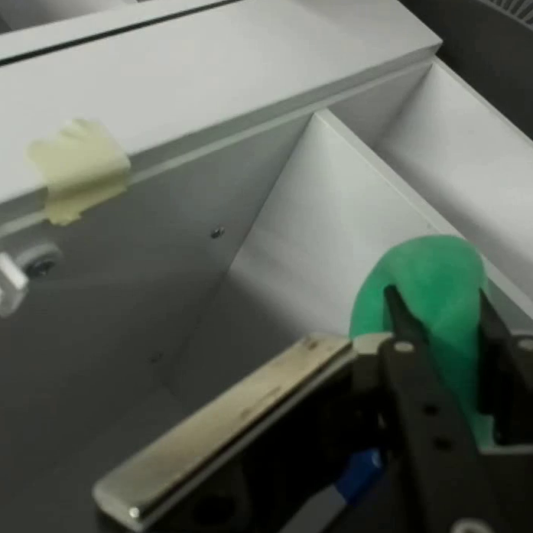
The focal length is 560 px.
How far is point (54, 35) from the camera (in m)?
0.179
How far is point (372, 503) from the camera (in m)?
0.085
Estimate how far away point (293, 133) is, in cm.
23.8
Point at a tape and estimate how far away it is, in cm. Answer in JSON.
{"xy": [81, 160], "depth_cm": 15.5}
